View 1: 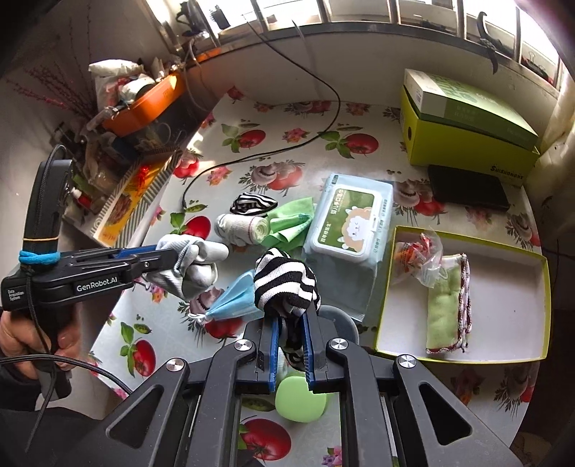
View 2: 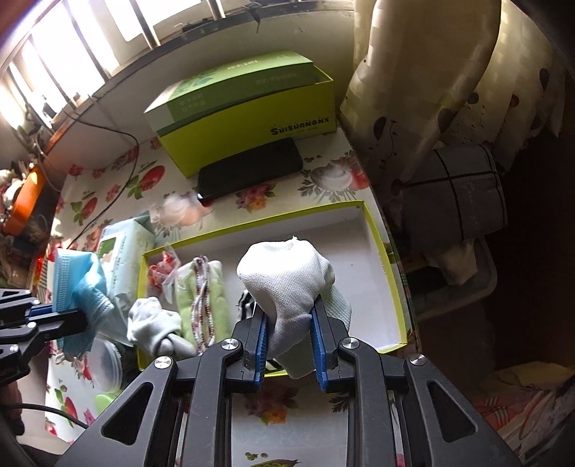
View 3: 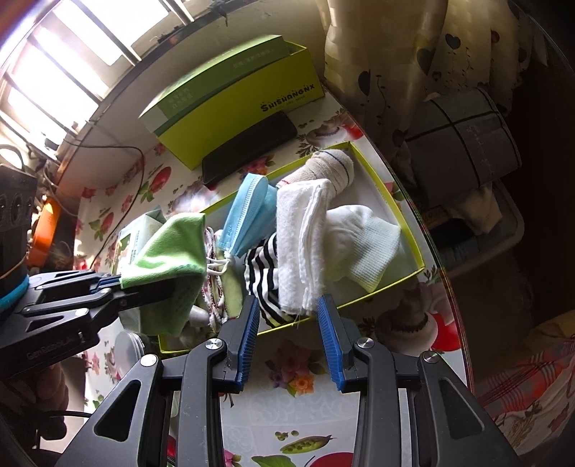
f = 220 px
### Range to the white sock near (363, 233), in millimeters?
171

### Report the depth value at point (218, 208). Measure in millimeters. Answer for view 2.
300

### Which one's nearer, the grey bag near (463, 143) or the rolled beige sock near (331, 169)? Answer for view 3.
rolled beige sock

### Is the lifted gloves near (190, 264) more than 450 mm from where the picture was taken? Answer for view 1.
No.

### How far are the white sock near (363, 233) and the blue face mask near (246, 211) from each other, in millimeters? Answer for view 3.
108

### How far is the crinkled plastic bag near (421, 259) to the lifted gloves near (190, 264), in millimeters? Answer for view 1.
251

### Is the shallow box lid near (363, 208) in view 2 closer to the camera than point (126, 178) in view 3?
Yes.

